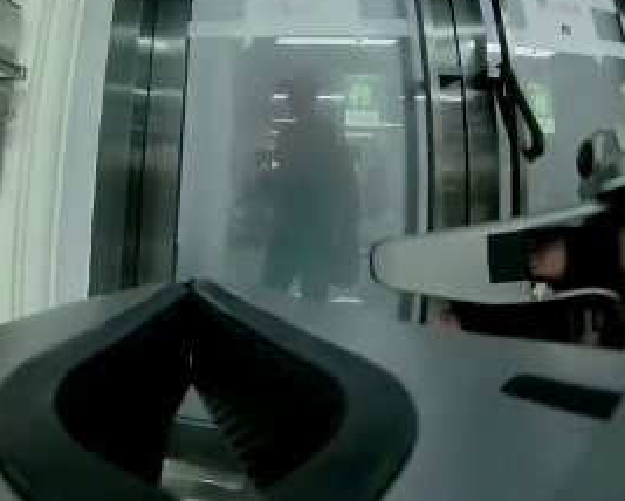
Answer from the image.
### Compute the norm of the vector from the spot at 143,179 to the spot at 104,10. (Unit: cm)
Around 44.9 centimeters.

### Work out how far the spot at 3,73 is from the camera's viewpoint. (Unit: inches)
Around 13.4 inches.

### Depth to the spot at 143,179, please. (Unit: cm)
Around 83.5 centimeters.

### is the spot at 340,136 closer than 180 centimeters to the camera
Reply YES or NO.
YES.

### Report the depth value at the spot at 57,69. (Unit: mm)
Around 445 millimeters.

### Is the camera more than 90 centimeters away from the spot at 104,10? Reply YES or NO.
NO.

